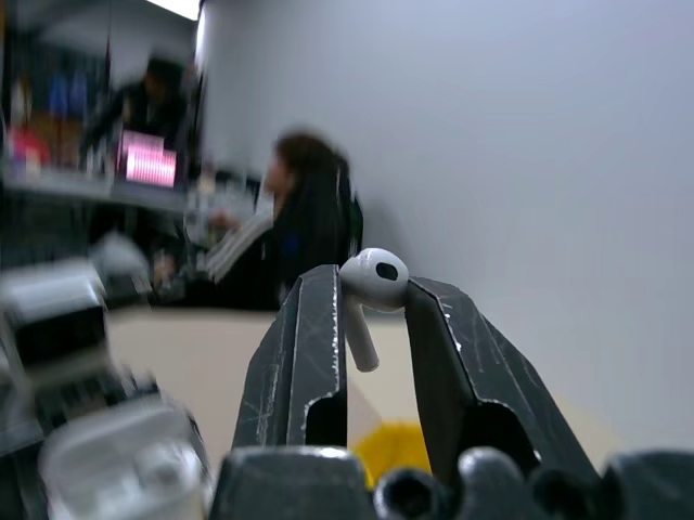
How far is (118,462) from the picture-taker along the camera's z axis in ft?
0.500

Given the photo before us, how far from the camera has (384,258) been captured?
0.325 feet

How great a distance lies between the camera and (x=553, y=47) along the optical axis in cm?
82.6

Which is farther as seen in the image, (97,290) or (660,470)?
(97,290)

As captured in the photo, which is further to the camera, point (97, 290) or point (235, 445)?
point (97, 290)

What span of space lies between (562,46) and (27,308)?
0.937 m

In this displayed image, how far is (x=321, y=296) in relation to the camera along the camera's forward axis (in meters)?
0.079

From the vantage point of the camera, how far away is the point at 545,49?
839 millimetres

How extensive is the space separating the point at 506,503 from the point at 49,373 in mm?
208

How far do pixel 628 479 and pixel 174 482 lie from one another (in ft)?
0.503

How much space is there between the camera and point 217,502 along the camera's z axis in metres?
0.043

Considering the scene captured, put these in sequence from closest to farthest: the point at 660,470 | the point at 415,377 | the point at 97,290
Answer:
the point at 660,470 → the point at 415,377 → the point at 97,290

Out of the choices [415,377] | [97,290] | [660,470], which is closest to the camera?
[660,470]

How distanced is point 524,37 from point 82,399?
994mm

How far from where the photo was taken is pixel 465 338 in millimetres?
68

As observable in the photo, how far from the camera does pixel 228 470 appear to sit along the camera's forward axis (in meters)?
0.044

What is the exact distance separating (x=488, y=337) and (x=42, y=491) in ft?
0.598

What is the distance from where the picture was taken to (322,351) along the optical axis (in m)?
0.064

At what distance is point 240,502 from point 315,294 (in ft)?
0.134

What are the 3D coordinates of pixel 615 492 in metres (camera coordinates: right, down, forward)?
(0.029, 0.025, 0.045)

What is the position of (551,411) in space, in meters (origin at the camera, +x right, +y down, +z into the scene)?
(0.029, 0.022, 0.060)

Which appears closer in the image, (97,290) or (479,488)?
(479,488)

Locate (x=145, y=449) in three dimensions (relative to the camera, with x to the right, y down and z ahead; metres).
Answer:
(-0.072, 0.070, 0.157)
